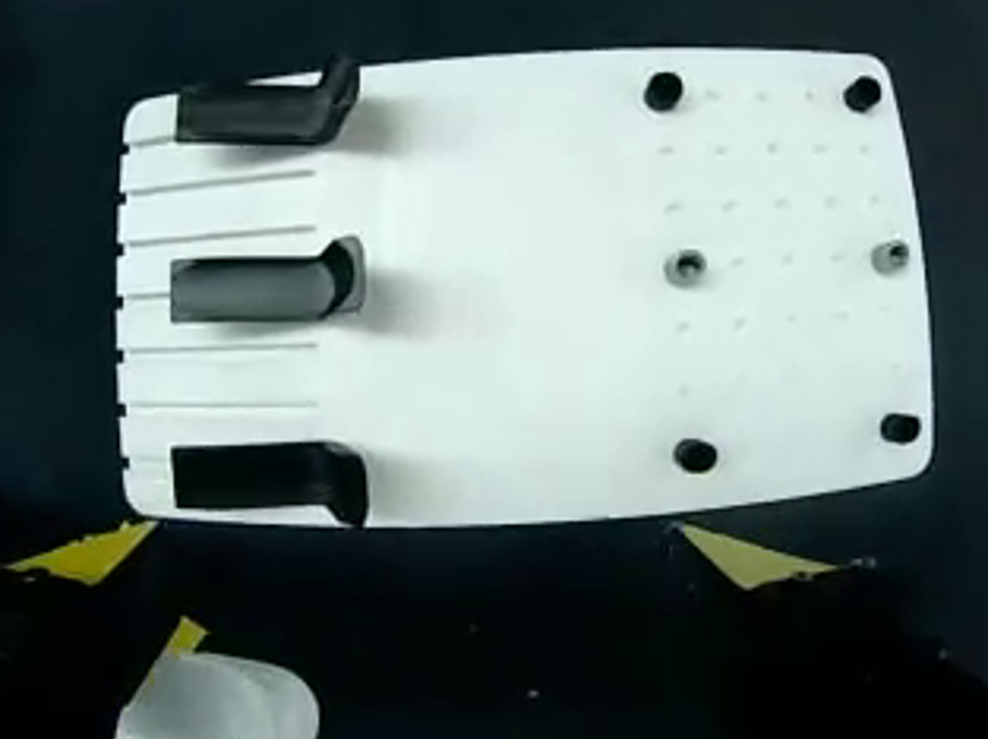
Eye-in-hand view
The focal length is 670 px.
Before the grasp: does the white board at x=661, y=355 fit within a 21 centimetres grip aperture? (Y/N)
Y
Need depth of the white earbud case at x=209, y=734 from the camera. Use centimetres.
Roughly 9.5 centimetres.
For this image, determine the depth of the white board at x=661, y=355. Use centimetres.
20.4 centimetres from the camera.
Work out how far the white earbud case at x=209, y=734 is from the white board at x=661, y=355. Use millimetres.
Just about 169 millimetres.
